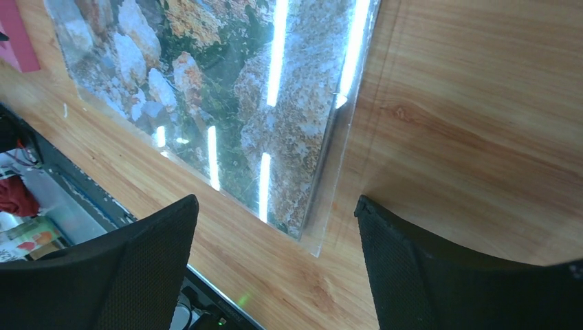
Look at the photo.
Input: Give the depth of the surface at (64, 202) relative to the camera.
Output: around 25.4 in
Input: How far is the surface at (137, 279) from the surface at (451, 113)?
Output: around 4.7 in
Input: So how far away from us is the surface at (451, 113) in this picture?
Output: around 4.2 in
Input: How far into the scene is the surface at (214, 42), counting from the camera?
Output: around 6.2 in
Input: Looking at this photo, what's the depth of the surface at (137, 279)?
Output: around 3.6 in
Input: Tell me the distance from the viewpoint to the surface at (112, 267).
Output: around 3.1 in
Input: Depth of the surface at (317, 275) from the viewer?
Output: around 7.9 in
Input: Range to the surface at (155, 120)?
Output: around 9.1 in
